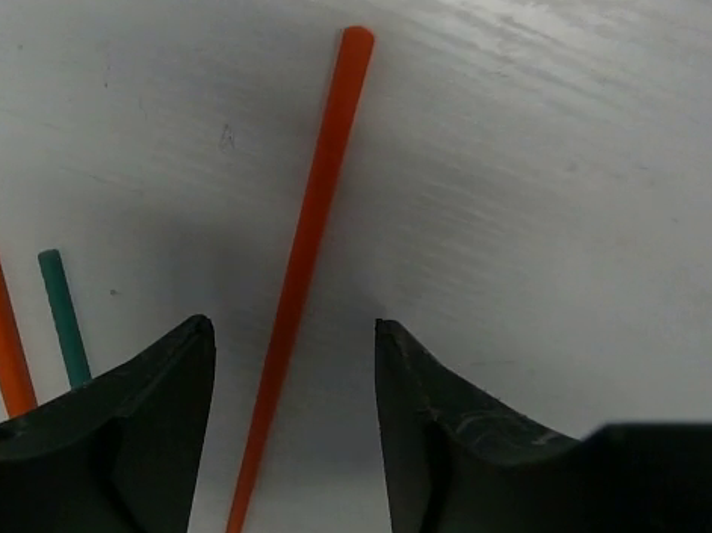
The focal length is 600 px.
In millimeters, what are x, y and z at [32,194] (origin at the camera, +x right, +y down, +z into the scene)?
(-80, -18, 140)

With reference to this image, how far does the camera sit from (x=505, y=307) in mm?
153

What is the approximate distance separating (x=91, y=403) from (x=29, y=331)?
3.30 inches

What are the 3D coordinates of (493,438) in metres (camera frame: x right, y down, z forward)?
(0.017, 0.022, 0.076)

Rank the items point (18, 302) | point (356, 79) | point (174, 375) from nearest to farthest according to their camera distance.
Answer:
point (174, 375) → point (356, 79) → point (18, 302)

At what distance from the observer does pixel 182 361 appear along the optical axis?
0.11 meters

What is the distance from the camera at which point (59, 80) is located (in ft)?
0.43

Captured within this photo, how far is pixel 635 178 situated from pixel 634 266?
0.02 meters

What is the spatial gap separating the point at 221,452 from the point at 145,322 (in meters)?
0.05

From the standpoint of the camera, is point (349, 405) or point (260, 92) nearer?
point (260, 92)

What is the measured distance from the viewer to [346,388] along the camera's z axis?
0.16 m

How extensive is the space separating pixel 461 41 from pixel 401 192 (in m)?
0.04

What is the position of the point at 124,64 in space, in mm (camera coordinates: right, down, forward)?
(-52, -46, 129)

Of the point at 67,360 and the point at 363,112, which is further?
the point at 67,360

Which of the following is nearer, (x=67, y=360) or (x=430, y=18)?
(x=430, y=18)

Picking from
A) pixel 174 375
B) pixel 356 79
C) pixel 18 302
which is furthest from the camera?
pixel 18 302

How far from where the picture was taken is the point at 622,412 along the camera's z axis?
0.17 m

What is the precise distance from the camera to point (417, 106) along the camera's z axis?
13.4 cm

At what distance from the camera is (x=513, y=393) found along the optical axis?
0.16m

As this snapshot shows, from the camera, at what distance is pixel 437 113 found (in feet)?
0.44

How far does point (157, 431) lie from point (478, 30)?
4.04 inches

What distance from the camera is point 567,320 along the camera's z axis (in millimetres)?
154

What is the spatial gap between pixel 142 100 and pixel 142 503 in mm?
88
